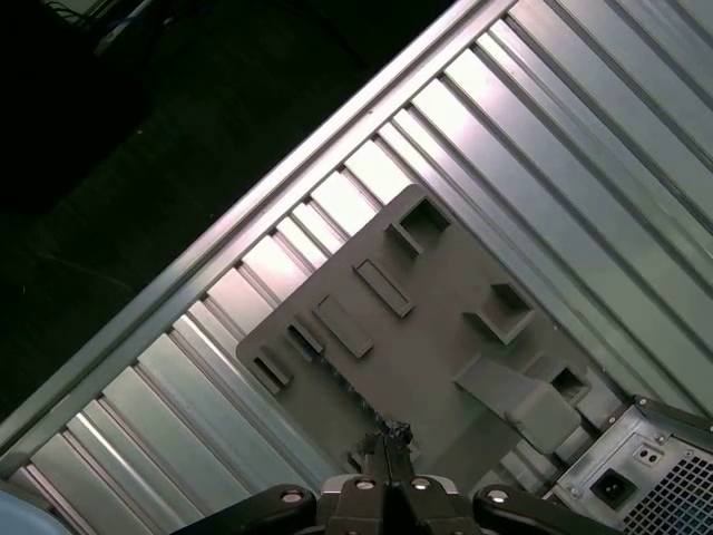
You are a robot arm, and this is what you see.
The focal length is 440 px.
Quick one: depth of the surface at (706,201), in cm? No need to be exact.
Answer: Approx. 38 cm
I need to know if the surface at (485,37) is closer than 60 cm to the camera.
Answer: Yes
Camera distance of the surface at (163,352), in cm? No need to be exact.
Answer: Approx. 37 cm
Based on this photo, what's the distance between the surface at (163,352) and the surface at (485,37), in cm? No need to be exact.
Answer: Approx. 39 cm
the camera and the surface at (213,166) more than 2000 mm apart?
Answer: No
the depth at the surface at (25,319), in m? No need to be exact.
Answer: Approx. 1.16 m
